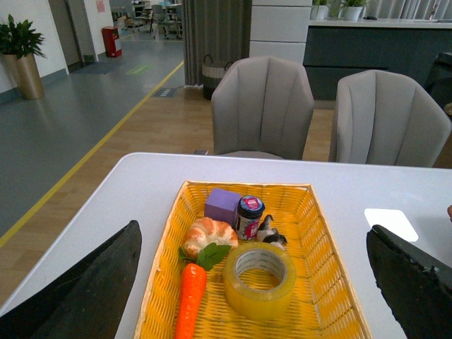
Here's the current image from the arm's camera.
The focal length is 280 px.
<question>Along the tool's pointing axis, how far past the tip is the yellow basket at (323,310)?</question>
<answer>18.1 centimeters.</answer>
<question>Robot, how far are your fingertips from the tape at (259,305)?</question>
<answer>33.3 centimeters.</answer>
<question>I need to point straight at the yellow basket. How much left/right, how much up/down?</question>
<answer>13.7 centimeters to the right; 31.5 centimeters down.</answer>
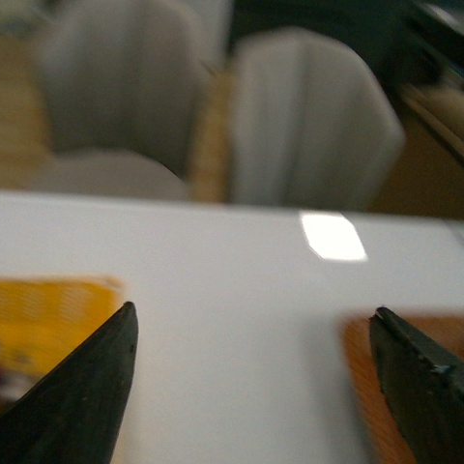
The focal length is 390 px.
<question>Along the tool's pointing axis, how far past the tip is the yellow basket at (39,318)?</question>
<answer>25.5 centimeters.</answer>
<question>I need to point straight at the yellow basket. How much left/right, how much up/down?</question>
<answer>21.0 centimeters to the left; 22.9 centimeters down.</answer>
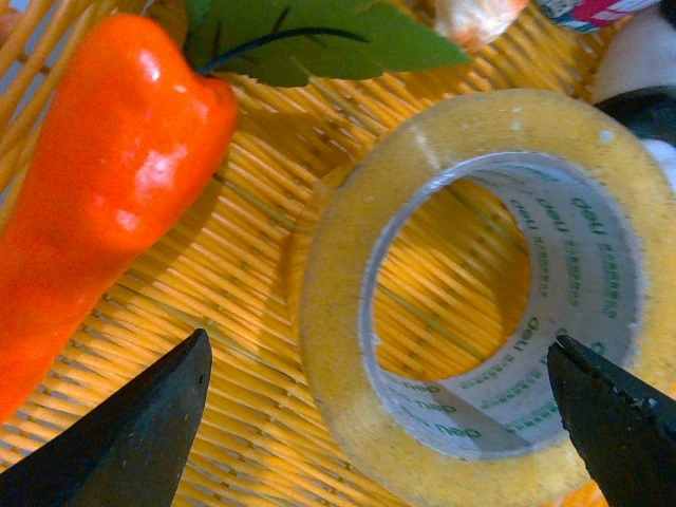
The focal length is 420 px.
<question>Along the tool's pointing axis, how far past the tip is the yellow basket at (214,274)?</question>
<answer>4.2 centimeters.</answer>
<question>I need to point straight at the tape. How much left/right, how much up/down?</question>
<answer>3.0 centimeters to the right; 3.2 centimeters down.</answer>
